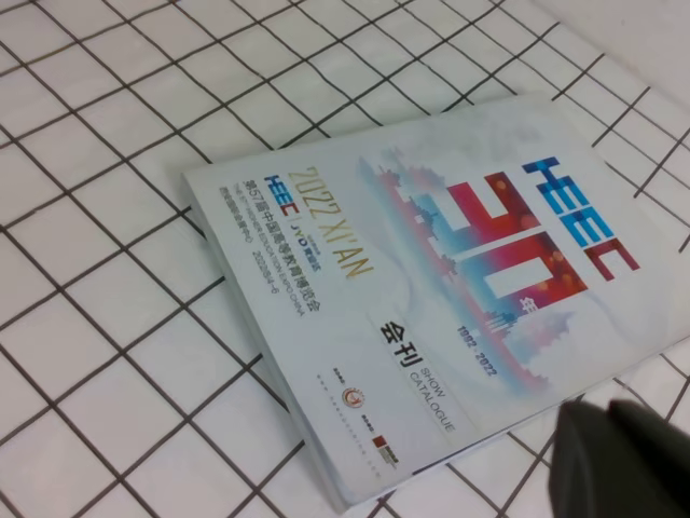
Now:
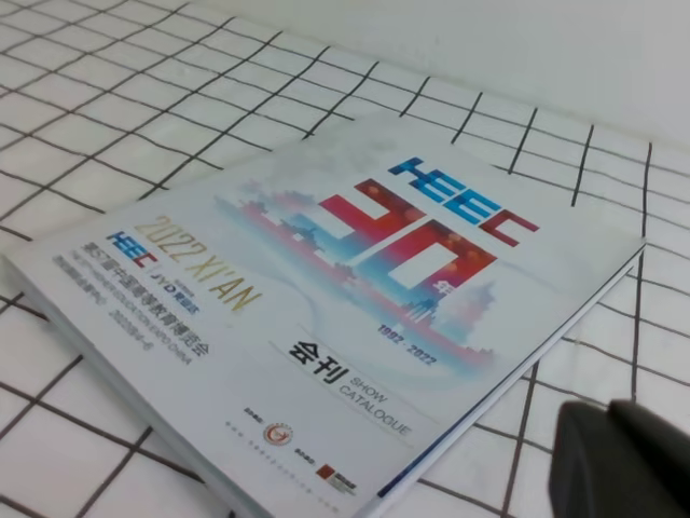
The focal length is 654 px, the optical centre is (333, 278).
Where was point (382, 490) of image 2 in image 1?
[416, 471]
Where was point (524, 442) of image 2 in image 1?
[541, 461]
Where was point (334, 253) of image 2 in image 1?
[445, 243]
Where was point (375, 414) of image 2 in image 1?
[431, 406]
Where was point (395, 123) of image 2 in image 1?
[549, 109]
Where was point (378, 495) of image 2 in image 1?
[412, 474]
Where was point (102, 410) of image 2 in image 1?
[230, 331]
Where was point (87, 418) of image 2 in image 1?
[219, 334]
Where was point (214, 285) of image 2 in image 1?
[337, 248]
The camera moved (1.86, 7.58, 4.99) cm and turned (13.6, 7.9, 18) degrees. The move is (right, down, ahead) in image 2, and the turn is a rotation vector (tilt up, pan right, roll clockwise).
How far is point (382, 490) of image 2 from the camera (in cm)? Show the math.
In image 1: (416, 471)
Lens distortion: small
With the camera's turn undone = (416, 471) rotated by (-13.6, -7.9, -18) degrees = (416, 624)
Disparity in y = 624 - 490 = 134 px
Pixels from centre = 624 - 278 = 346 px
Depth = (focal length * move down - pixels from centre * move ahead) / disparity = (654 * 7.58 - 346 * 4.99) / 134 = (4957.32 - 1726.54) / 134 = 3230.78 / 134 = 24.1 cm
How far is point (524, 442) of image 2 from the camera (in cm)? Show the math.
In image 1: (541, 461)
Lens distortion: small
With the camera's turn undone = (541, 461) rotated by (-13.6, -7.9, -18) degrees = (532, 563)
Disparity in y = 563 - 442 = 121 px
Pixels from centre = 563 - 278 = 285 px
Depth = (focal length * move down - pixels from centre * move ahead) / disparity = (654 * 7.58 - 285 * 4.99) / 121 = (4957.32 - 1422.15) / 121 = 3535.17 / 121 = 29.2 cm
